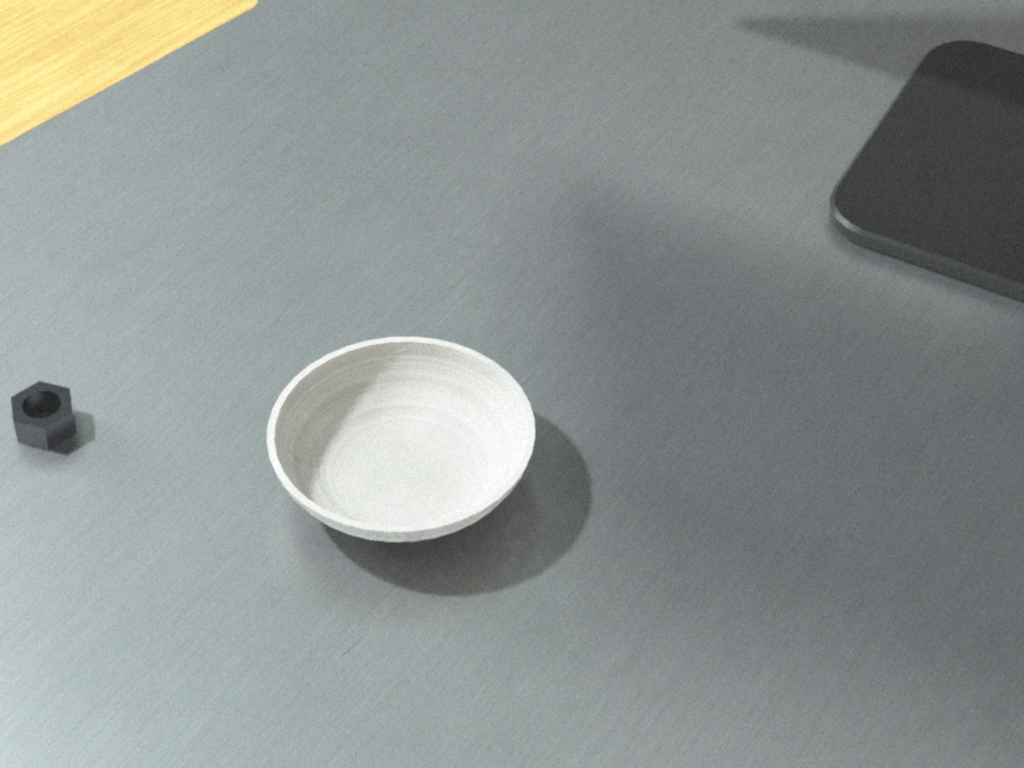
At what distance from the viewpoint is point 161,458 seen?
97.3 centimetres

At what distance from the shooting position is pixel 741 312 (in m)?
1.037

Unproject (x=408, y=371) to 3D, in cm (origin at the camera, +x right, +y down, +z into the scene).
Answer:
(-4.6, -0.5, 98.6)

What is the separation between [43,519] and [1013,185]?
0.487 m

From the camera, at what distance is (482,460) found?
0.964 m

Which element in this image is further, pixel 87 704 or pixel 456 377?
pixel 456 377

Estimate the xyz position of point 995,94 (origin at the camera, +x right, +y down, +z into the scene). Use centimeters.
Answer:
(24.5, -14.7, 113.5)

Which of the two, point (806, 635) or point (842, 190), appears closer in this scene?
point (806, 635)

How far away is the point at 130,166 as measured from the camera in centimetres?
111.1

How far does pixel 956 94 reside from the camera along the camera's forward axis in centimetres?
113.5

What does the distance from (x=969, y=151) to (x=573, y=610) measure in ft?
1.131

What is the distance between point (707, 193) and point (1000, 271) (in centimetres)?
14.8

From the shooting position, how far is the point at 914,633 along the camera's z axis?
35.64 inches

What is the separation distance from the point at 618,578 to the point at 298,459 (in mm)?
146

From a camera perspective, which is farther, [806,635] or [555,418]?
[555,418]

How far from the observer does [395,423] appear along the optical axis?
982 millimetres

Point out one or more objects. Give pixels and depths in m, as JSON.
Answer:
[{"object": "nut", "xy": [39, 404], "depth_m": 0.988}]

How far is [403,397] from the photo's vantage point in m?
0.986
